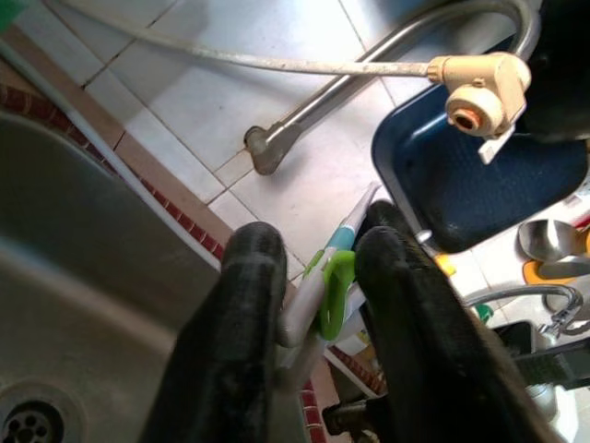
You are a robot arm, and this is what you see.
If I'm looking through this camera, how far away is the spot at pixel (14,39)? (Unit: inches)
approximately 13.0 in
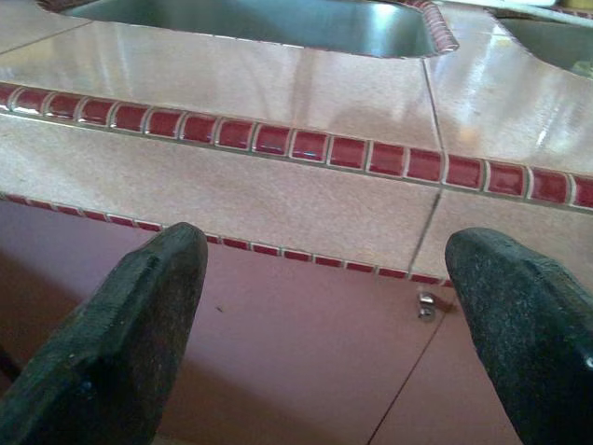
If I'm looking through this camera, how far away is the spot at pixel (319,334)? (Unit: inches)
approximately 15.4 in
